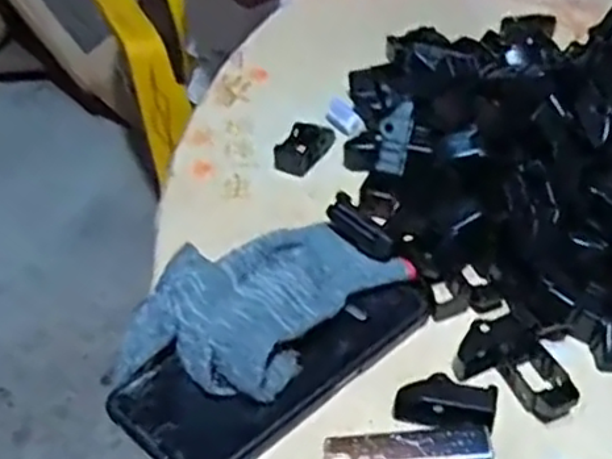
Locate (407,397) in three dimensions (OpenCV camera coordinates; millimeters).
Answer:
(50, 83, 362)

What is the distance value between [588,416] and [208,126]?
0.349m

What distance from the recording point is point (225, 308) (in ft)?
1.249

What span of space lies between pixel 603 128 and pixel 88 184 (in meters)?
1.580

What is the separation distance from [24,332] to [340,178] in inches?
49.56

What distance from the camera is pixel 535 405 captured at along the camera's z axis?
1.191ft

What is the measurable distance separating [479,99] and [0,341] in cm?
136.3

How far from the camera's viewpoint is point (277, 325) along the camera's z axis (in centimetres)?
36.8

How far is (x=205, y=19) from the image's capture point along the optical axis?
3.872 feet

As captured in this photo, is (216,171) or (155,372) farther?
(216,171)

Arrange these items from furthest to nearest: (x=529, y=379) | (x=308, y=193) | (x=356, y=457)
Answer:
(x=308, y=193), (x=529, y=379), (x=356, y=457)

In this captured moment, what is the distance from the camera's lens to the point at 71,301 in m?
1.659

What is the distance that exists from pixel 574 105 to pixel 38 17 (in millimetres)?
1916

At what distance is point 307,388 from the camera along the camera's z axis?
37.5 cm

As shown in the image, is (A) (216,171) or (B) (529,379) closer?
(B) (529,379)

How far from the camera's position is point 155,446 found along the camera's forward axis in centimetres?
35.4

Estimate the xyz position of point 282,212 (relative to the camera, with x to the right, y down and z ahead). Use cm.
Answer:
(-1.4, -0.9, 50.5)

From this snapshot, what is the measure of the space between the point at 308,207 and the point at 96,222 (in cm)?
136.7

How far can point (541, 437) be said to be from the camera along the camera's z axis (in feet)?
1.151

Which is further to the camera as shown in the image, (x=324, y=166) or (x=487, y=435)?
(x=324, y=166)

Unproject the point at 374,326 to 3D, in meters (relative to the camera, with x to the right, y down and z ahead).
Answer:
(0.037, 0.053, 0.403)

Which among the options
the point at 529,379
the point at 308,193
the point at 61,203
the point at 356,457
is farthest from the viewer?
the point at 61,203

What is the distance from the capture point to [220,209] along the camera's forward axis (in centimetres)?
51.6
